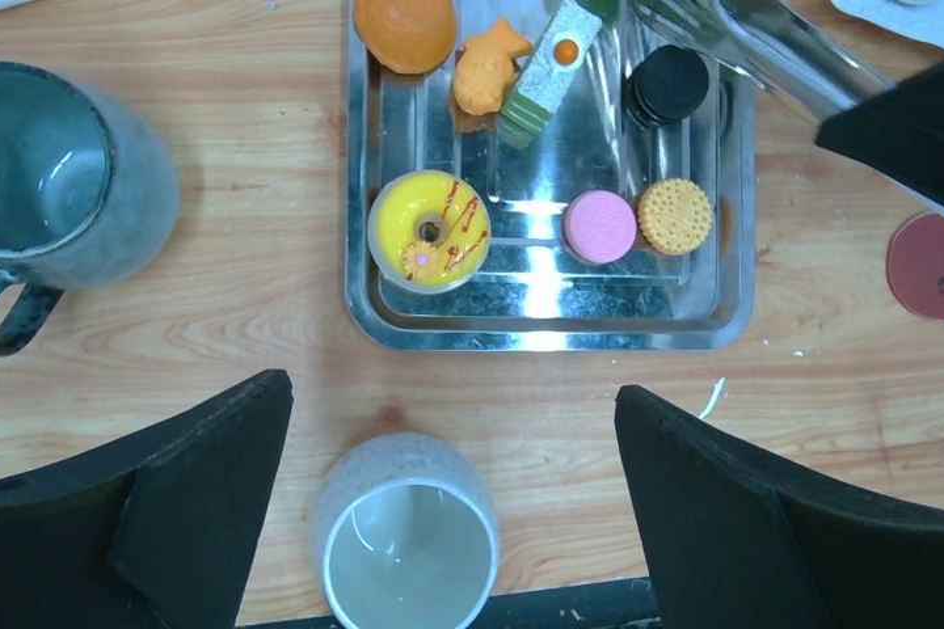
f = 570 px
Input: Which way, left or right, should the biscuit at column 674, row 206 be pushed, as seen from the camera, to bring it to the middle of the picture?
Options: left | right
Output: left
Input: Between the claim that the biscuit is further left than the grey mug at column 33, row 167 and the claim that the grey mug at column 33, row 167 is further left than the biscuit, which is mistaken, the first claim or the second claim?
Options: the second claim | the first claim
Output: the first claim
Input: Suppose a detector swapped the horizontal pixel positions of the off-white mug at column 404, row 527 and the pink cake, with x growing rightward. Would the x-value it gives the off-white mug at column 404, row 527 be too small or too large?
Options: too large | too small
Output: too large
Input: Numbering them 1 and 2 from the left in this photo, which gets number 1, the pink cake or the grey mug at column 33, row 167?
Options: the grey mug | the pink cake
Output: the grey mug
